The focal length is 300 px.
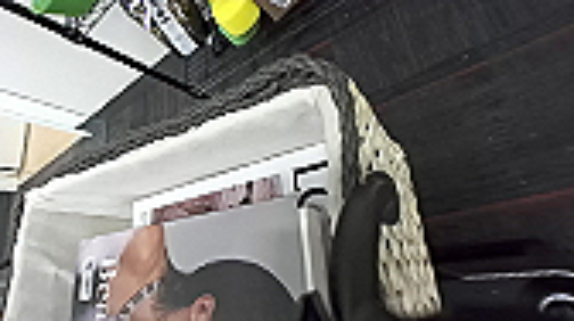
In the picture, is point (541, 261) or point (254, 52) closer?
point (541, 261)

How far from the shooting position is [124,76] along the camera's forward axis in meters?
1.769

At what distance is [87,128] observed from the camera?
205.0cm

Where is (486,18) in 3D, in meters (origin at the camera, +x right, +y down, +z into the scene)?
(0.516, -0.359, 0.736)

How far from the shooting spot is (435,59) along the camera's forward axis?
2.594 feet

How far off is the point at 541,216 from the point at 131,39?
5.793ft

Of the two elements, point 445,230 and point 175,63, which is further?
point 175,63

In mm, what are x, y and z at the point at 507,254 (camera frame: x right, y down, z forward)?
(479, 192, 621)

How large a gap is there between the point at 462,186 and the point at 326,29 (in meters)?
0.667

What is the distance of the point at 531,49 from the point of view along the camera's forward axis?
0.670 m

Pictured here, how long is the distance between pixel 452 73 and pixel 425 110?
11.2 cm

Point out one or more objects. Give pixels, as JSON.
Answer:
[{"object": "shelf", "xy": [111, 56]}]

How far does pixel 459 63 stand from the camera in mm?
753

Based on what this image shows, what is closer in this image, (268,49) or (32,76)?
(268,49)

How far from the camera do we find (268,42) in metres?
1.181

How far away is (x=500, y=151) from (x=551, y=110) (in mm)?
124

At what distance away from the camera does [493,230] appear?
64.0 centimetres

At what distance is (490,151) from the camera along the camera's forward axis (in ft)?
2.221
